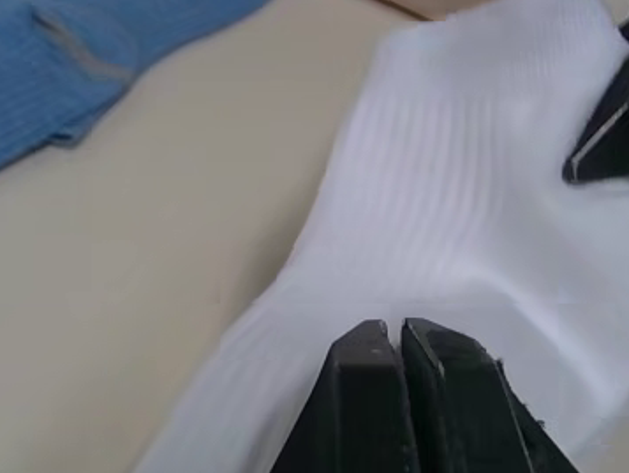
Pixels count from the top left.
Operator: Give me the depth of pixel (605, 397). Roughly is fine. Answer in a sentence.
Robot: Pixel (605, 397) lies at roughly 13 cm from the camera.
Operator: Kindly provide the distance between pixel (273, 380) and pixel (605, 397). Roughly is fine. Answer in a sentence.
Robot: As the crow flies, pixel (273, 380) to pixel (605, 397) is 7 cm.
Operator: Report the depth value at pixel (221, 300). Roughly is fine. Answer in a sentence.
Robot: Along the camera's viewing axis, pixel (221, 300) is 21 cm out.
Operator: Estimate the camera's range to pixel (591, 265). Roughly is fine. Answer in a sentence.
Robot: Relative to the camera, pixel (591, 265) sits at a depth of 14 cm.
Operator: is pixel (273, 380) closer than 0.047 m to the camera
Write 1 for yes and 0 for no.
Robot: 0
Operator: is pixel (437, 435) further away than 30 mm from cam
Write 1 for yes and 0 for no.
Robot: 1
